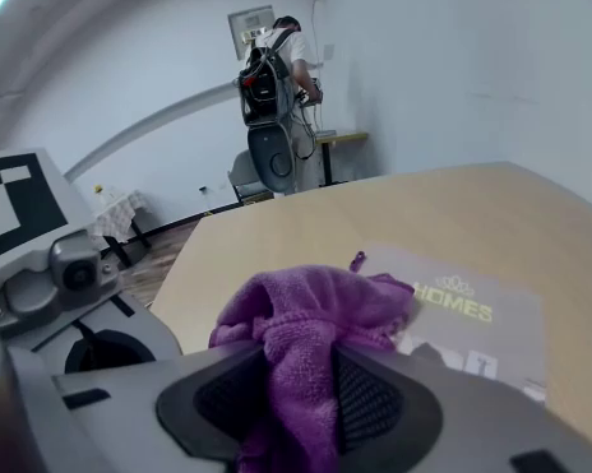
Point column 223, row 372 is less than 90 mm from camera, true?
yes
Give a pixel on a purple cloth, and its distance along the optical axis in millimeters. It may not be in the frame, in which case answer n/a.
column 314, row 296, 96 mm
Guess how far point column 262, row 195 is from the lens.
roughly 1717 mm
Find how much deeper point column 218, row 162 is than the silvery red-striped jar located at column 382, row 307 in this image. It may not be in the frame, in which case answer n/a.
n/a
